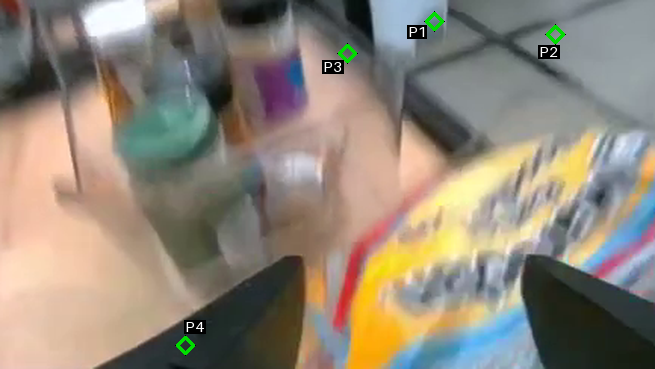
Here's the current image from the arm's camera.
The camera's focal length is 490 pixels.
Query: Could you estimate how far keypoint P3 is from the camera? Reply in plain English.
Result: Maybe 0.46 m.
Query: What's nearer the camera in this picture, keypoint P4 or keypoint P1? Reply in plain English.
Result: Looks like keypoint P4.
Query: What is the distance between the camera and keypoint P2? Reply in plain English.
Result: 2.07 m.
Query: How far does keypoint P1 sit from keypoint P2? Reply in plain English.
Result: That's roughly 0.53 m.
